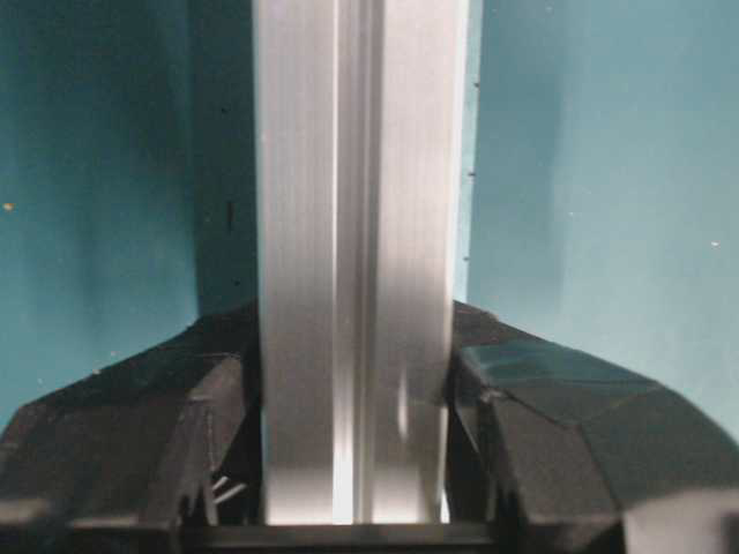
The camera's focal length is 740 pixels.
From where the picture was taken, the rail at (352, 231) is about 117mm away.
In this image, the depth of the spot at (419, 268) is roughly 113mm.
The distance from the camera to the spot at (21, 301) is 165mm.
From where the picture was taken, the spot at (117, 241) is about 162mm away.
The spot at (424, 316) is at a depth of 115mm.
